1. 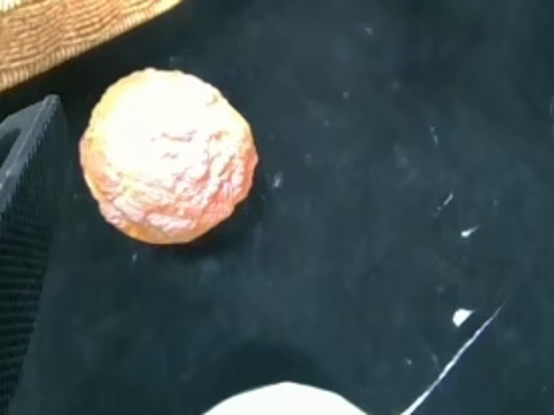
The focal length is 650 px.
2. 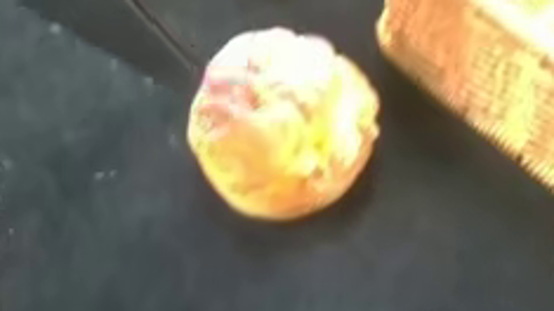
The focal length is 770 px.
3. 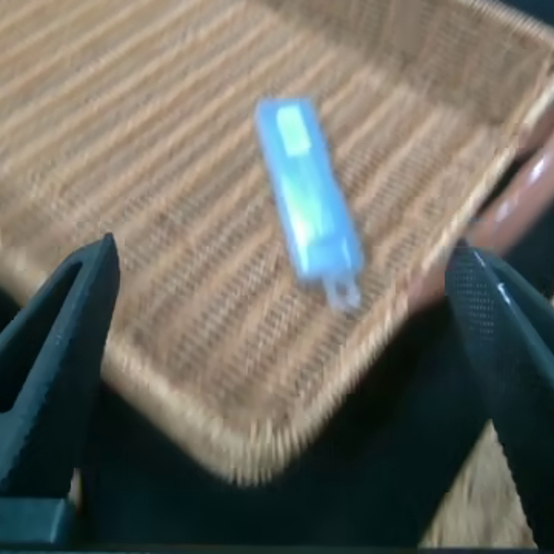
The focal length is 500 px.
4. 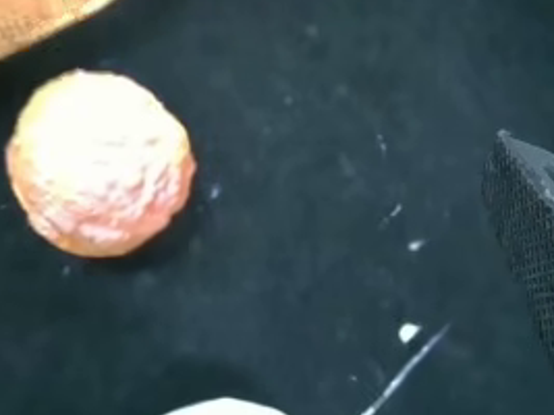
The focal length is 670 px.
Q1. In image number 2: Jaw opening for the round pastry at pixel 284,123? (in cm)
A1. 8 centimetres

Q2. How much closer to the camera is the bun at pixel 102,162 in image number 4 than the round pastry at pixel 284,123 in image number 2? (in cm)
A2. 5 centimetres

